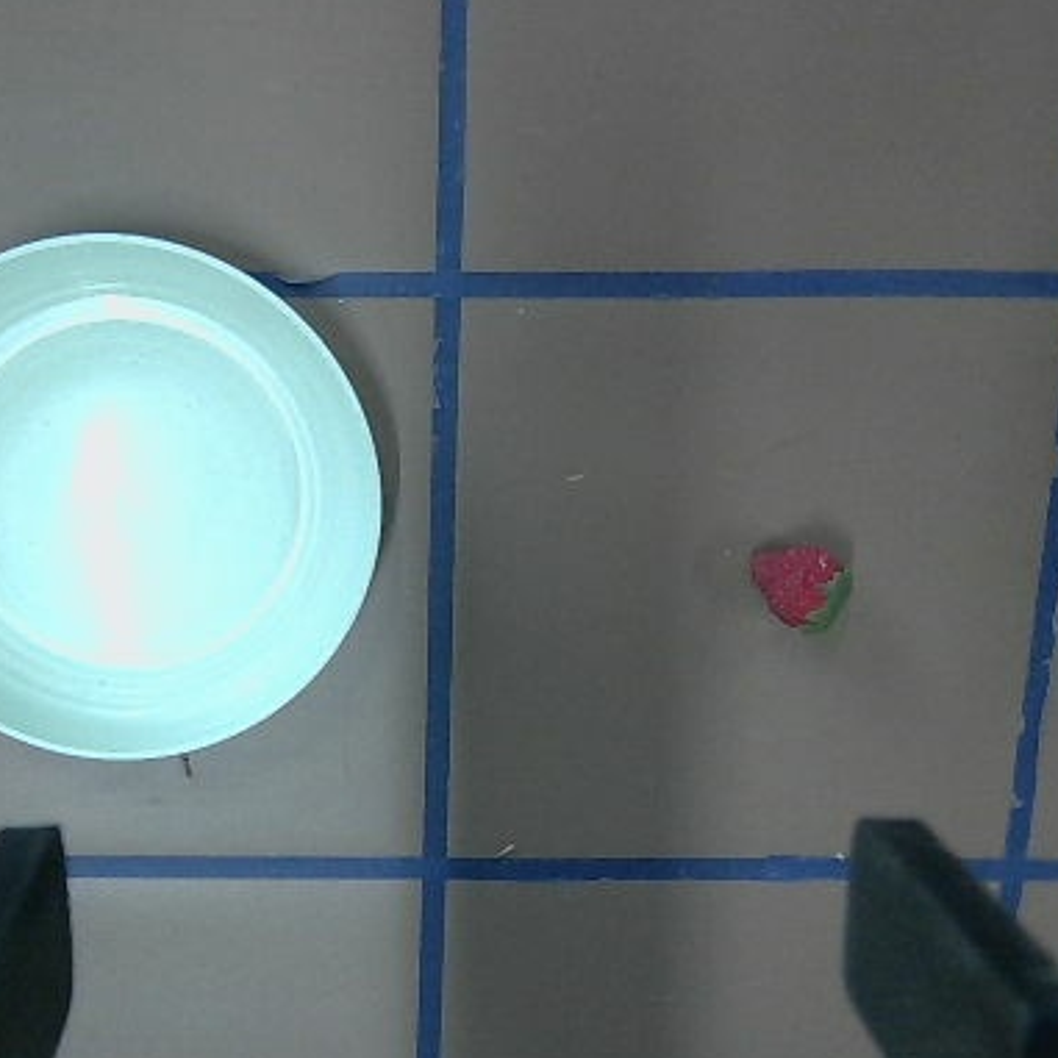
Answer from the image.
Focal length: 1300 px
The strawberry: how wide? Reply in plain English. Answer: A gripper closing on the strawberry needs an opening of about 0.033 metres.
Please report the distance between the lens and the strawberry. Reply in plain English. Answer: The depth of the strawberry is 0.482 metres.
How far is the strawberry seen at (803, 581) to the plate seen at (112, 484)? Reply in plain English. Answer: Between the strawberry seen at (803, 581) and the plate seen at (112, 484), the distance is 0.262 metres.
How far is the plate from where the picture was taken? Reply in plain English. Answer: The plate appears at a camera distance of 0.496 metres.
